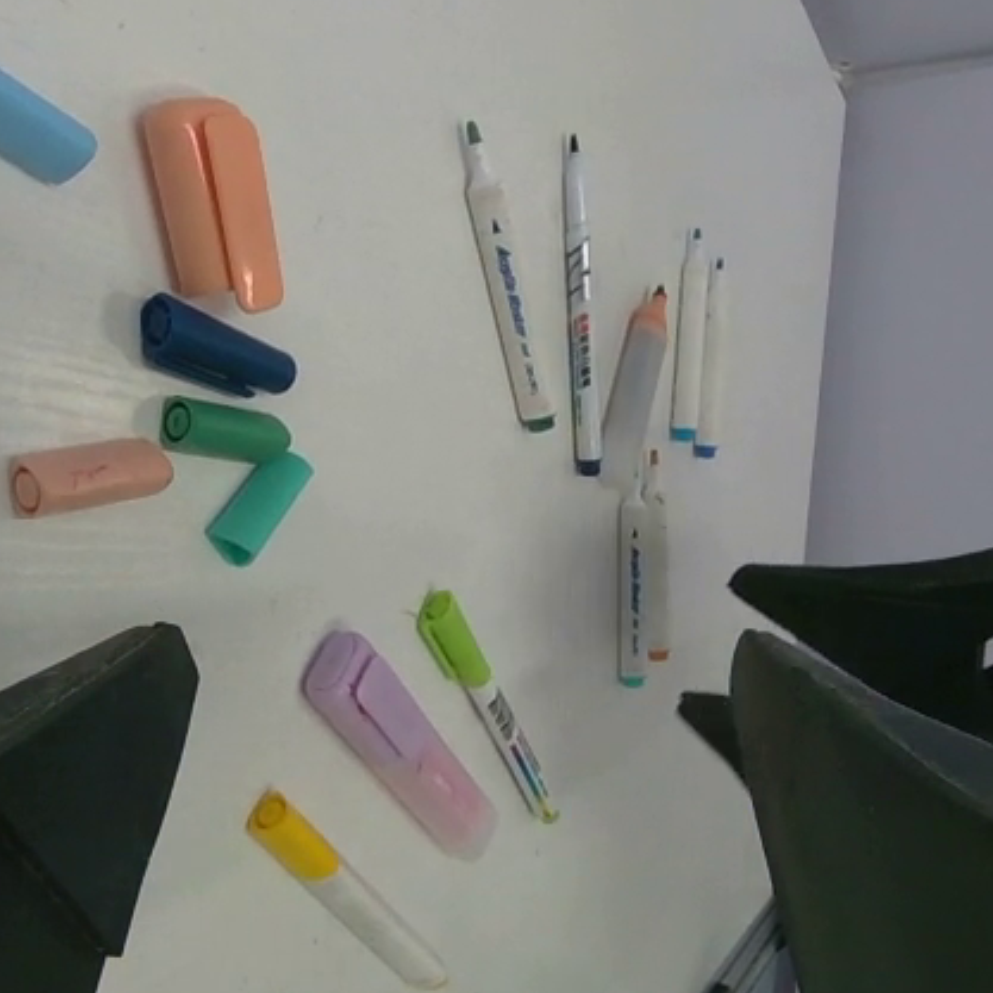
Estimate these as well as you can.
**Would the horizontal pixel coordinate of the centre be larger than that of the blue cap seen at (186, 344)?**
Yes.

**If the lilac highlighter seen at (351, 687) should be pushed away from the blue cap seen at (186, 344), do the fingers go on its right or left side in the camera image?**
Left.

**In top-left-origin pixel coordinates, would checking whether the y of the blue cap seen at (186, 344) exceeds the y of the green-capped pen seen at (441, 622) return true?**
No.

**Which has less clearance from the photo's bottom edge, the green-capped pen seen at (441, 622) or the blue cap seen at (186, 344)?**
The green-capped pen.

